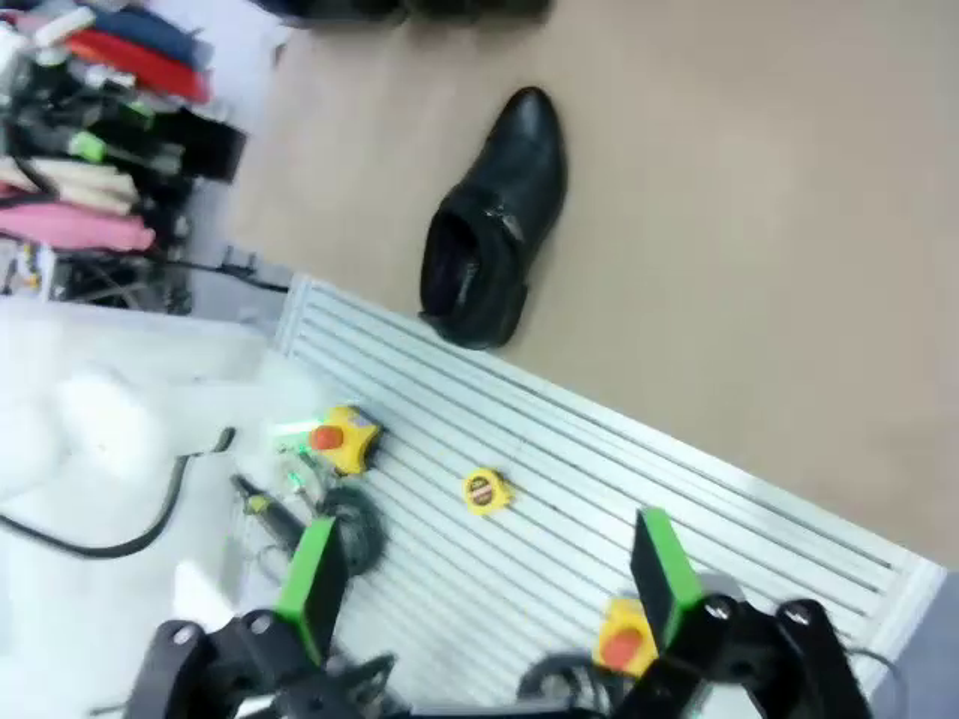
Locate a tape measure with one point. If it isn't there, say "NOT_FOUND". (484, 490)
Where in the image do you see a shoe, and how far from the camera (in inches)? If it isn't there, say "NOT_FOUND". (490, 225), 18.2 in
